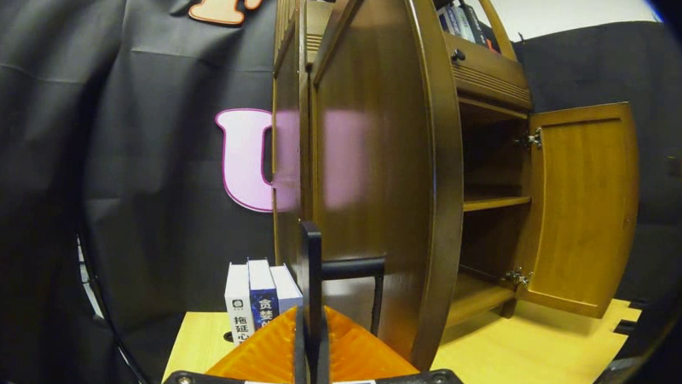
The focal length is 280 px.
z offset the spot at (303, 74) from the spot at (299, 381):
26.7 centimeters.
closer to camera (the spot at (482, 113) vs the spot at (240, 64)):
The spot at (482, 113).
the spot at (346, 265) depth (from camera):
13.0 centimeters.
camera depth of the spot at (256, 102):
62.6 centimeters.
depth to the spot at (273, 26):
62.3 centimeters.
